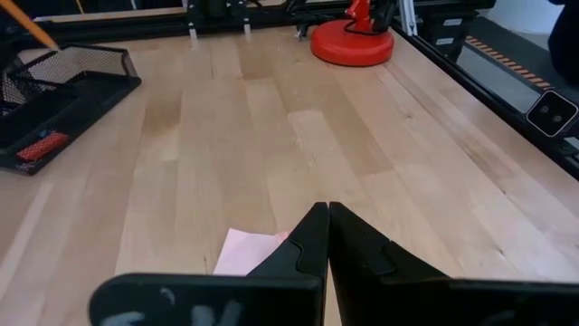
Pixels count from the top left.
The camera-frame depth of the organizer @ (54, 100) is 36 centimetres.
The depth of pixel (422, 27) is 67 centimetres.
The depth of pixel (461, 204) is 29 centimetres.
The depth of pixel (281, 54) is 52 centimetres.
